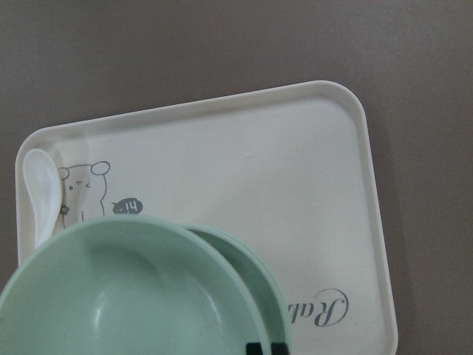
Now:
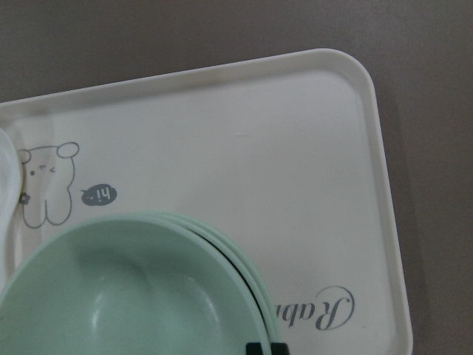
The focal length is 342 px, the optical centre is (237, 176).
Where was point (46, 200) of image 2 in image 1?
[82, 212]
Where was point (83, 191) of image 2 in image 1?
[113, 204]
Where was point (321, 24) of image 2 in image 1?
[320, 56]
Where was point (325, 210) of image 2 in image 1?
[323, 222]
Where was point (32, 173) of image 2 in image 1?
[70, 188]
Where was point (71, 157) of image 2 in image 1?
[103, 174]
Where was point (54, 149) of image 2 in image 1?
[88, 167]
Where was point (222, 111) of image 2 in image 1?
[233, 134]
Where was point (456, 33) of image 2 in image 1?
[440, 64]
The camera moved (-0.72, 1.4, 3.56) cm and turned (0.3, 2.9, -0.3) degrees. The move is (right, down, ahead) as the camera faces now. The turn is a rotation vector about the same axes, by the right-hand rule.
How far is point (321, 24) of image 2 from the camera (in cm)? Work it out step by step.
In image 1: (320, 56)
Lens distortion: small
Without the rotation = (320, 56) rotated by (-0.3, -2.9, 0.3) degrees = (302, 60)
Shift in y = 60 − 24 = 36 px
Pixels from centre = 60 − 176 = -116 px
Depth = (focal length × move down − pixels from centre × move ahead) / shift = (342 × 1.4 − (-116) × 3.56) / 36 = (478.8 − (-412.96)) / 36 = 891.76 / 36 = 24.8 cm
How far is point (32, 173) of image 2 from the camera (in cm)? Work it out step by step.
In image 1: (70, 188)
Lens distortion: small
Without the rotation = (70, 188) rotated by (-0.3, -2.9, 0.3) degrees = (48, 189)
Shift in x = 48 − 32 = 16 px
Pixels from centre = 48 − 237 = -189 px
Depth = (focal length × move right − pixels from centre × move ahead) / shift = (342 × (-0.72) − (-189) × 3.56) / 16 = (-246.24 − (-672.84)) / 16 = 426.6 / 16 = 26.7 cm
